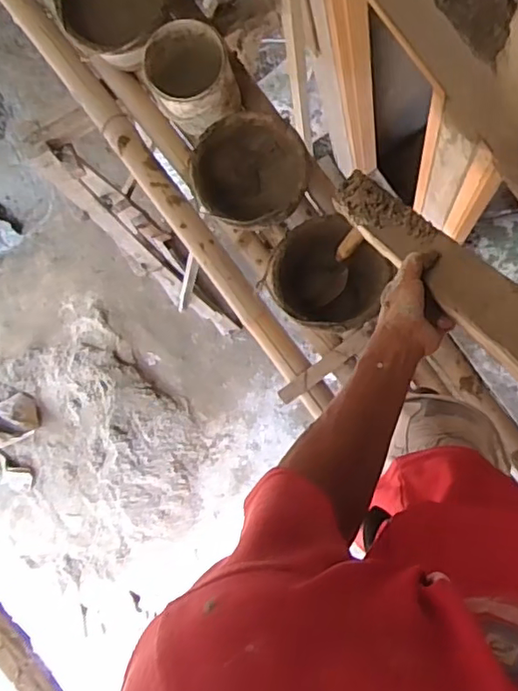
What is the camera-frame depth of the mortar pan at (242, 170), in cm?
126.6
